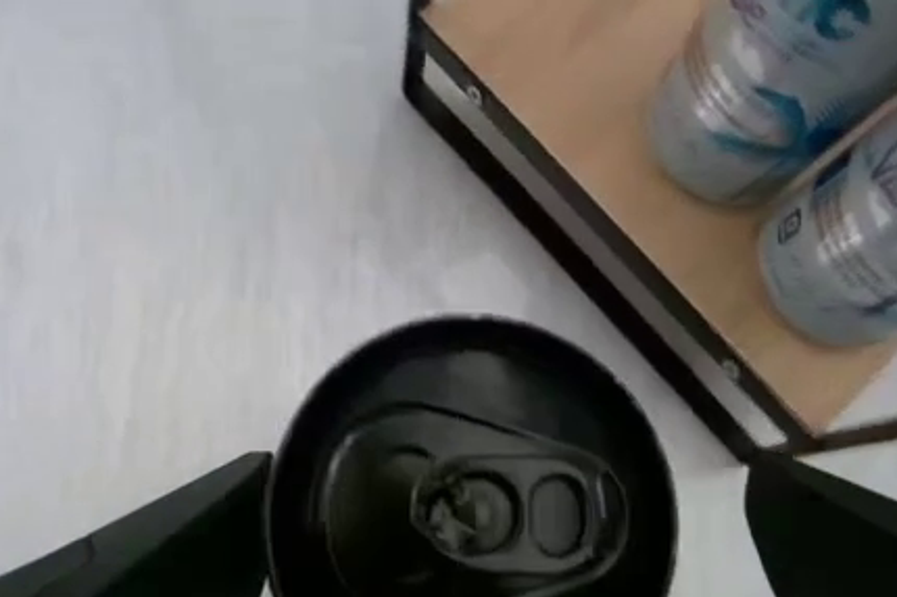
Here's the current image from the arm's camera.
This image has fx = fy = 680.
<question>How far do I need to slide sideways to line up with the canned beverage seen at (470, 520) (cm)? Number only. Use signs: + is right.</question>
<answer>-0.9</answer>
